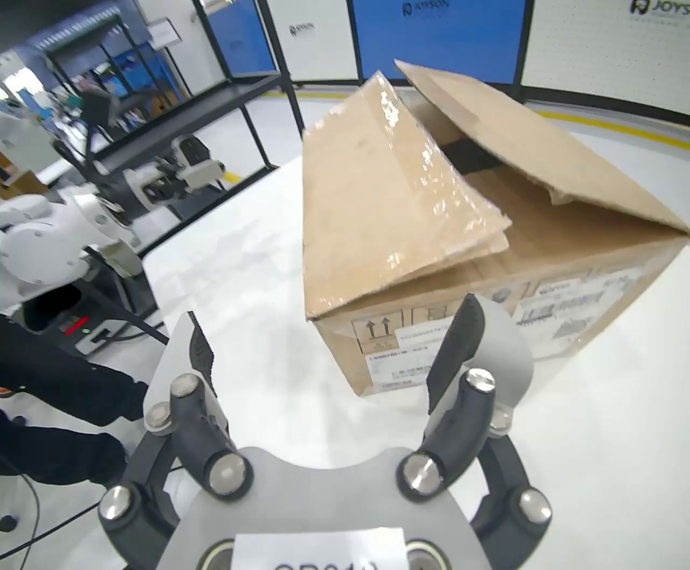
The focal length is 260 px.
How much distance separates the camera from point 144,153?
0.590 metres

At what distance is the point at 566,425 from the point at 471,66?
2600mm

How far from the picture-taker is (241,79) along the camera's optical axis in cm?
87.4

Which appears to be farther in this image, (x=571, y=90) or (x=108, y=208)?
(x=571, y=90)

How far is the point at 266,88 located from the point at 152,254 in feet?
1.832

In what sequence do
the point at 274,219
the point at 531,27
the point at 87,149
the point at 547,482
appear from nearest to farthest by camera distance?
1. the point at 547,482
2. the point at 87,149
3. the point at 274,219
4. the point at 531,27

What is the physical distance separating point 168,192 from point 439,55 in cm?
262.2

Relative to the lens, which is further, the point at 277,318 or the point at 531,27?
the point at 531,27

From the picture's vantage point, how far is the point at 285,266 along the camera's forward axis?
1.439ft

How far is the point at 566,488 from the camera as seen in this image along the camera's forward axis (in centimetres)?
19.8

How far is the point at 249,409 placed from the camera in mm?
307

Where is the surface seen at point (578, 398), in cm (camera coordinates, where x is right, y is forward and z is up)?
(23.4, 23.3, -10.5)

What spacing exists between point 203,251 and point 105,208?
208mm

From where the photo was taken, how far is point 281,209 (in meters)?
0.555

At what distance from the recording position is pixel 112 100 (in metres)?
0.277

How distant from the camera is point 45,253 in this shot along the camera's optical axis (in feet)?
0.937

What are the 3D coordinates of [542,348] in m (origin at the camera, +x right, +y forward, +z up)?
(0.201, 0.240, -0.060)

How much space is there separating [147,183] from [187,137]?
11.6 cm

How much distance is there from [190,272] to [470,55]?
2543 mm

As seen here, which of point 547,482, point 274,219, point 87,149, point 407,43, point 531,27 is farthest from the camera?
point 407,43

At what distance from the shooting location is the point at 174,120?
76.9 centimetres

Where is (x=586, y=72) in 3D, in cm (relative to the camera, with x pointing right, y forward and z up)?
(159.5, 141.4, 134.3)

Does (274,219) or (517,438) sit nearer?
(517,438)
